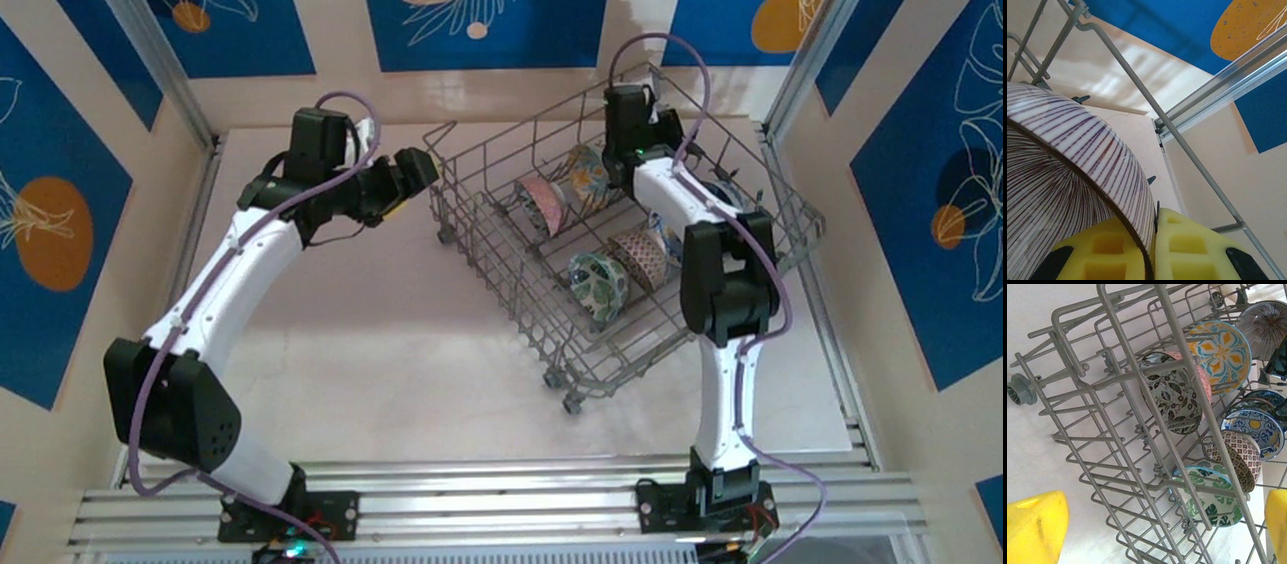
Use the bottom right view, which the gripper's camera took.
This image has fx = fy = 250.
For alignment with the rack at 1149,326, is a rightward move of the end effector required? No
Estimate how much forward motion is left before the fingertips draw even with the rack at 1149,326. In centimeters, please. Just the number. 36.8
